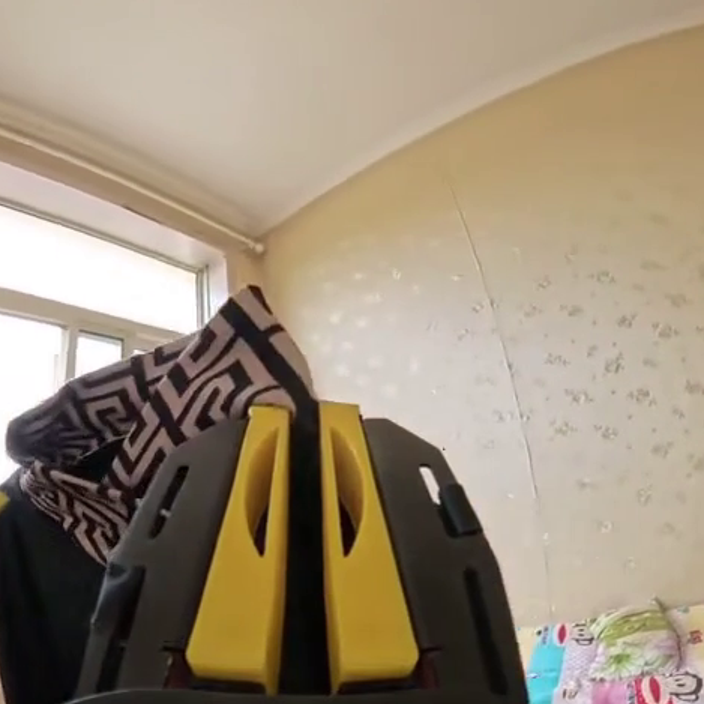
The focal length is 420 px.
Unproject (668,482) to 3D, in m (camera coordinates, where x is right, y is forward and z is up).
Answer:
(1.272, 1.363, -0.455)

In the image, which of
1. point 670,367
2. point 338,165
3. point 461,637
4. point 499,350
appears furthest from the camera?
point 338,165

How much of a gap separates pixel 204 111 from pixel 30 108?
41.41 inches

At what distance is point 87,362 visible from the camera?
2.003 meters

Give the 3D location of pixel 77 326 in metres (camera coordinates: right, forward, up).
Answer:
(-1.504, 2.022, 0.188)

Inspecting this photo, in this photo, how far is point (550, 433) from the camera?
1699 millimetres

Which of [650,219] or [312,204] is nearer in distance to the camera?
[650,219]

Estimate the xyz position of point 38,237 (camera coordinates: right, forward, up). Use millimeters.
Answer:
(-1851, 2071, 764)

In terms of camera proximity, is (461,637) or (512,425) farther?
(512,425)

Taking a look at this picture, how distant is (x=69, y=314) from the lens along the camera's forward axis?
200.8 centimetres

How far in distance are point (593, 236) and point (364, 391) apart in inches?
54.81

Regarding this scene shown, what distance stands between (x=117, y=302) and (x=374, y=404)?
1.662m

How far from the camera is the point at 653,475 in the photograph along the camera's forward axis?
1407 millimetres

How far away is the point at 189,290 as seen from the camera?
2849 mm

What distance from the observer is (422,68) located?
2.053 m

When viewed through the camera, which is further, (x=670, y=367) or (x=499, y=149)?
(x=499, y=149)

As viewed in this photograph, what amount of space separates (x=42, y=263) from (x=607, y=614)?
331.1 centimetres

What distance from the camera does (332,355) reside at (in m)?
2.471

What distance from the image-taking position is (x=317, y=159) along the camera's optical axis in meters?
2.640

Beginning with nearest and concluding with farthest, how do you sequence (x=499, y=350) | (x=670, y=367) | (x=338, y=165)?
(x=670, y=367) < (x=499, y=350) < (x=338, y=165)

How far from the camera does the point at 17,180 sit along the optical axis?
1873 mm

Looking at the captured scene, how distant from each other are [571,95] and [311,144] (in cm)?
154.2

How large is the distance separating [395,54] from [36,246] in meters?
2.279
